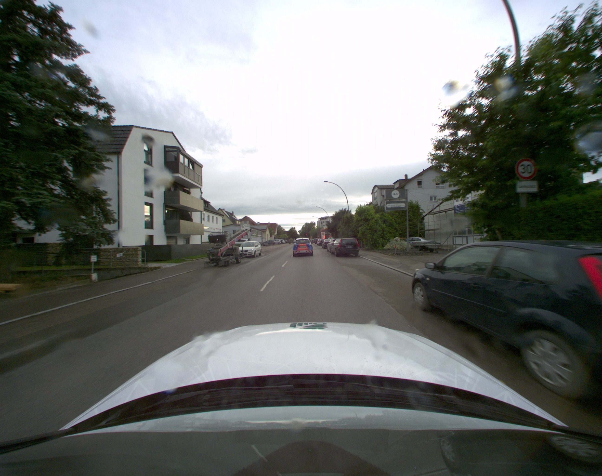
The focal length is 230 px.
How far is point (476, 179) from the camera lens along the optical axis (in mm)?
6496

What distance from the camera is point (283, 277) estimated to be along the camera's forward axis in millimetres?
8569

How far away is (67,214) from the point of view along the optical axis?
10039 millimetres

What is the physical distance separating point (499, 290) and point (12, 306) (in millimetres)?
10540

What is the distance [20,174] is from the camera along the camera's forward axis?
22.4 feet

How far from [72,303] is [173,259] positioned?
1071 cm

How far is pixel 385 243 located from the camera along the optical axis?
21.9 meters

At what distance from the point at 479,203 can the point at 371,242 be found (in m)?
15.7

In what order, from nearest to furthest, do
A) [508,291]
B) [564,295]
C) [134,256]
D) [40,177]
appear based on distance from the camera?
[564,295] < [508,291] < [40,177] < [134,256]

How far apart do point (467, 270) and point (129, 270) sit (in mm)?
14914

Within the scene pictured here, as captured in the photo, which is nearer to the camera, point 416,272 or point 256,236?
point 416,272

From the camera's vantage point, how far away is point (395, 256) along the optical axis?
51.6ft

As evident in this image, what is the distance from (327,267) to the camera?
11213 millimetres

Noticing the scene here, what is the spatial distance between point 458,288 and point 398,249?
620 inches

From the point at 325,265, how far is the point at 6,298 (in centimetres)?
1135

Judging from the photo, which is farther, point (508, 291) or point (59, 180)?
point (59, 180)

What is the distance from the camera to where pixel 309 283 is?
23.6ft

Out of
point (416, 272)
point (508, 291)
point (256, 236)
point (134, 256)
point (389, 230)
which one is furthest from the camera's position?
point (256, 236)

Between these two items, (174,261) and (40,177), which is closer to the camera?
(40,177)

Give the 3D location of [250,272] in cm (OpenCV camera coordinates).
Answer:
(-251, 165, 1040)

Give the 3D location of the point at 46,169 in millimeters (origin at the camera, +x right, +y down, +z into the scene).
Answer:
(-8365, -2144, 7279)

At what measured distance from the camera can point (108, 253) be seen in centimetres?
1334

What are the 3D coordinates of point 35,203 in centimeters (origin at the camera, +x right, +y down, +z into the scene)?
(-813, -100, 679)
